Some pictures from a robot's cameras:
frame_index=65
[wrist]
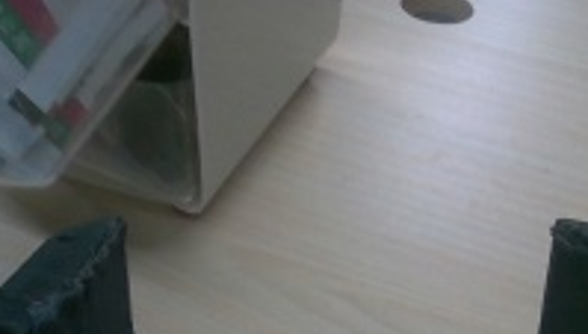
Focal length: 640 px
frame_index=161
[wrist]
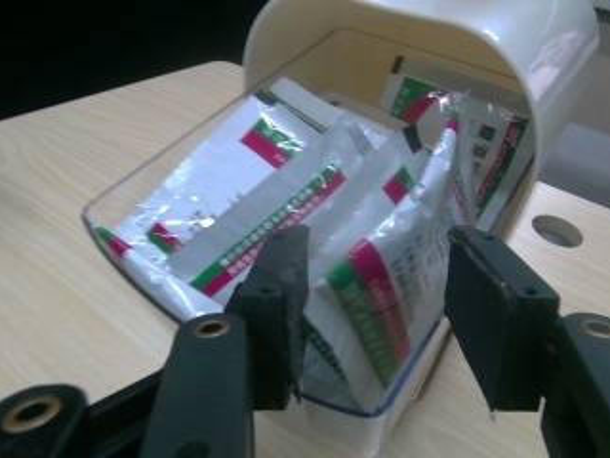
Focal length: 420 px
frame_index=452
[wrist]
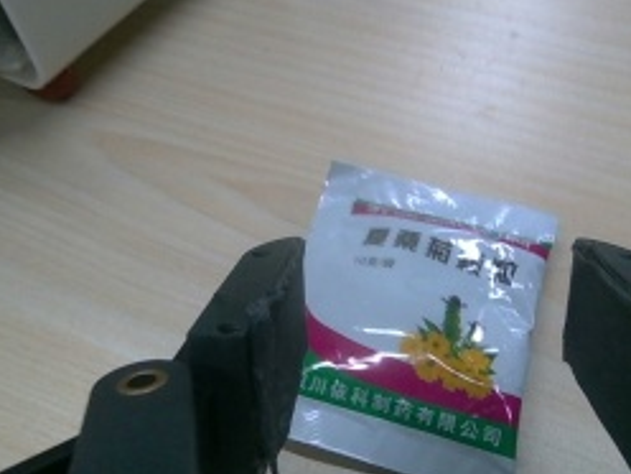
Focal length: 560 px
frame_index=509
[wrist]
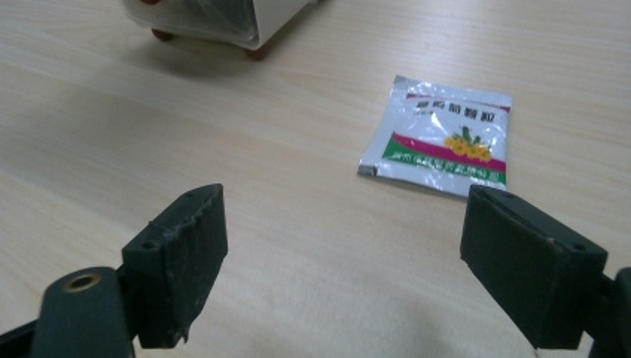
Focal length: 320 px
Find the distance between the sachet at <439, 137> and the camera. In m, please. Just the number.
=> 0.169
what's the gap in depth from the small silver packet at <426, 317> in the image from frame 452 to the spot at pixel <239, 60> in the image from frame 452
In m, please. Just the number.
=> 0.080
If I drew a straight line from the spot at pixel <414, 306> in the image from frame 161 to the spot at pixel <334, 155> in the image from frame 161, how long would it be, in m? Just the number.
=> 0.058
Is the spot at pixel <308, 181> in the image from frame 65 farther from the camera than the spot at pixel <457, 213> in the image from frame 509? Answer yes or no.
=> yes
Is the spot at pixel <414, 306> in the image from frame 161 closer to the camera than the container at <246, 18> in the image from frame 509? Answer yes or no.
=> yes
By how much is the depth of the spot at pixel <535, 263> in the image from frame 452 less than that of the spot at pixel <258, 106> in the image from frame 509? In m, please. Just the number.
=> 0.063
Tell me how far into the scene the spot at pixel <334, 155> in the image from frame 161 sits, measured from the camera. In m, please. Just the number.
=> 0.133
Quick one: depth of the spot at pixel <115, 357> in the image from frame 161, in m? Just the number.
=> 0.265
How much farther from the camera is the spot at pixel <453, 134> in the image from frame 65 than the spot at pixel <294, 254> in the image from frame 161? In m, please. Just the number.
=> 0.256
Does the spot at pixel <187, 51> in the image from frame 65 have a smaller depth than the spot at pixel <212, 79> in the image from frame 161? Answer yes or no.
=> yes
